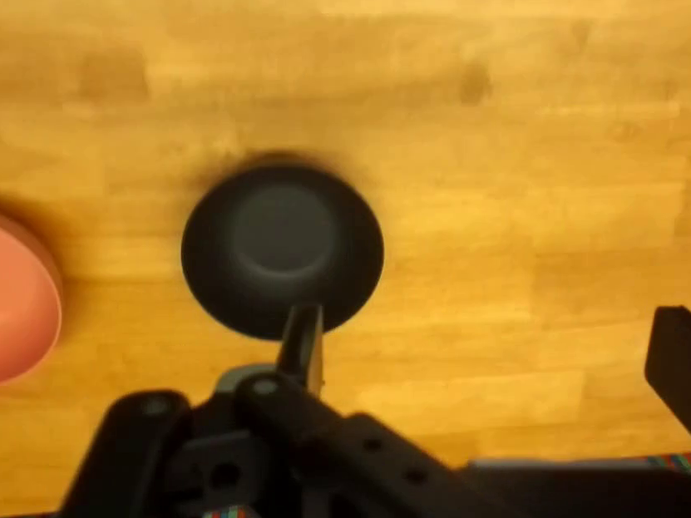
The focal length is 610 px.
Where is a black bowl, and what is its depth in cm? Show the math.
Location: (281, 249)
Opposite edges: (183, 270), (380, 231)
Size in pixels = sqrt((380 - 183)^2 + (270 - 231)^2) = 201 px
True size: about 17.4 cm
Distance from the camera = focal length * true size / size in pixels = 610 * 17.4 / 201 = 52.8 cm
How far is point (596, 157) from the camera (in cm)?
59.4
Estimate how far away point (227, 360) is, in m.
0.63
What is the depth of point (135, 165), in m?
0.54
